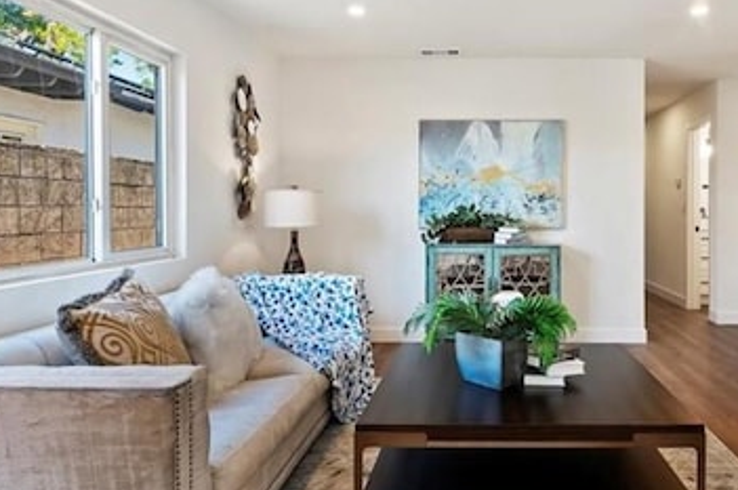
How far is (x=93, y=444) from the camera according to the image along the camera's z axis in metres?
1.69

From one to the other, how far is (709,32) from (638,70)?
882 mm

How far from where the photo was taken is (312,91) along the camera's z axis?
560cm

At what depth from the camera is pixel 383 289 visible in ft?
18.2

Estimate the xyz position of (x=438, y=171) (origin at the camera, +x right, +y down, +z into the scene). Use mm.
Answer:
(616, -636, 5384)

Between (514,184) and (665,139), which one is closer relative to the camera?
(514,184)

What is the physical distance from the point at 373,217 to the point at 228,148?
145cm

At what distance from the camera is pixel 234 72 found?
4.65 meters

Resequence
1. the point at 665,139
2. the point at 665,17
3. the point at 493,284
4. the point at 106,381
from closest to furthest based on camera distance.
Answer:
the point at 106,381
the point at 665,17
the point at 493,284
the point at 665,139

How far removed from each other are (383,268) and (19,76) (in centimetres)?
323

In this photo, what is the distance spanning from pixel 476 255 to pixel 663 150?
13.3 feet

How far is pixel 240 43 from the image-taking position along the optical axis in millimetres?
4734

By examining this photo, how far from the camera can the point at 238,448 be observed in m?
2.10

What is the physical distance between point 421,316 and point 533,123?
126 inches

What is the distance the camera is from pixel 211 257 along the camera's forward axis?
4.33 metres

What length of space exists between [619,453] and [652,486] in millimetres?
286

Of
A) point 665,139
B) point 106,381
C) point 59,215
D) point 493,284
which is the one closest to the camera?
point 106,381

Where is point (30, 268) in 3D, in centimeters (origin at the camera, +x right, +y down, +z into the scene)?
(-135, 9, 286)

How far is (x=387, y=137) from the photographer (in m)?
5.47

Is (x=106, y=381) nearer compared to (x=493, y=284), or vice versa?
(x=106, y=381)

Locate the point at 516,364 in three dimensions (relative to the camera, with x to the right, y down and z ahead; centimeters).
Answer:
(59, 47, 245)

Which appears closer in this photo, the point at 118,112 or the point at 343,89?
the point at 118,112

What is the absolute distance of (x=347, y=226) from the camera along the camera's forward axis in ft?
18.4
